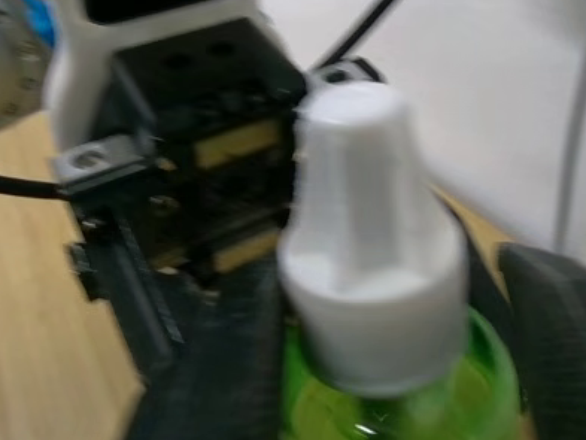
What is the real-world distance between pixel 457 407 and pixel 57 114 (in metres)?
0.110

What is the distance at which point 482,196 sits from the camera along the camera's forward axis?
33.7 cm

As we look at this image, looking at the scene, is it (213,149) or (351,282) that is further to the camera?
(213,149)

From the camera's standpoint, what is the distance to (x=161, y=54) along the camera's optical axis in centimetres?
12.9

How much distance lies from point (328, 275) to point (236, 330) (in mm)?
14

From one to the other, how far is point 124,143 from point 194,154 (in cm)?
1.7

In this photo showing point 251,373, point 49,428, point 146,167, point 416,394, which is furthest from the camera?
point 49,428

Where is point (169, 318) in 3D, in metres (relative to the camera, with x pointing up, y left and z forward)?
(-0.017, 0.022, 0.106)

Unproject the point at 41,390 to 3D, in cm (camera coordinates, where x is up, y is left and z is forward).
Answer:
(-8.9, 13.2, 32.0)

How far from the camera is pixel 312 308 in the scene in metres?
0.078

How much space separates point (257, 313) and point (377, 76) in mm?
91

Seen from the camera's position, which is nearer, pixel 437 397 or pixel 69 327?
pixel 437 397

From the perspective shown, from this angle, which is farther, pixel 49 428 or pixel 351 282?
pixel 49 428

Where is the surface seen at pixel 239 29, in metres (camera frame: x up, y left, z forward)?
(0.045, 0.012, 0.136)

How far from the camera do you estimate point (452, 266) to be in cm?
7.7

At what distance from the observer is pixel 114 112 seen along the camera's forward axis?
13.5 centimetres

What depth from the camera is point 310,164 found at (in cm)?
7.2

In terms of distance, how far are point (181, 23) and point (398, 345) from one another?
8.9cm

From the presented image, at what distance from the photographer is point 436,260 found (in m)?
0.076

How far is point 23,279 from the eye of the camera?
1.290ft

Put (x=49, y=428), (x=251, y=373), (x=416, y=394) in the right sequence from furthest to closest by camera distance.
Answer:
(x=49, y=428), (x=416, y=394), (x=251, y=373)

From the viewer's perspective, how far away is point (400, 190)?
0.072 m
